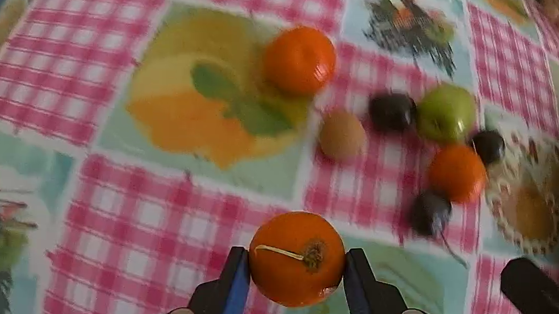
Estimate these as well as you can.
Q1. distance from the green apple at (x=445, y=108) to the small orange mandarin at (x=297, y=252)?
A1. 12.7 centimeters

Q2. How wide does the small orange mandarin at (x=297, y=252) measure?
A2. 3.3 centimeters

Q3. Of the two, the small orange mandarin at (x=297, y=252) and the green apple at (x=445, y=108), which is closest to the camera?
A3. The small orange mandarin

